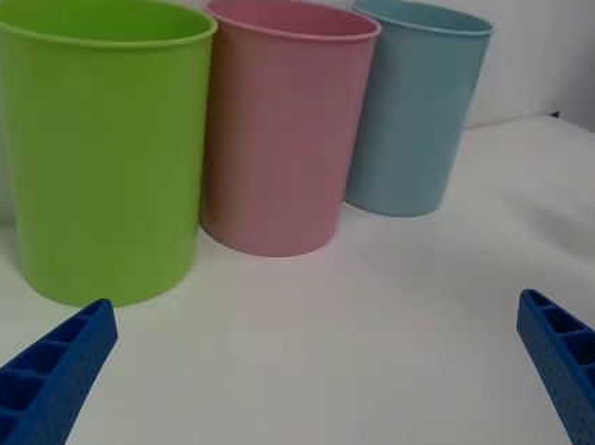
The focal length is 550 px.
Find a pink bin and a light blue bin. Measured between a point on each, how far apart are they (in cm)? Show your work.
Pink bin: pixel (285, 101), depth ≈ 46.9 cm
Light blue bin: pixel (424, 76), depth ≈ 57.5 cm
Gap across the image ≈ 14.4 cm
Depth gap = 57.5 − 46.9 = 10.6 cm
Straight-line distance = √(gap across the image² + depth gap²) = √(14.4² + 10.6²) = 17.9 cm
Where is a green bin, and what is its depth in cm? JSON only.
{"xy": [103, 129], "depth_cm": 38.2}
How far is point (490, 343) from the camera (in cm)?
46.1
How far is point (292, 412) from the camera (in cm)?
37.5
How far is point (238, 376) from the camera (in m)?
0.40
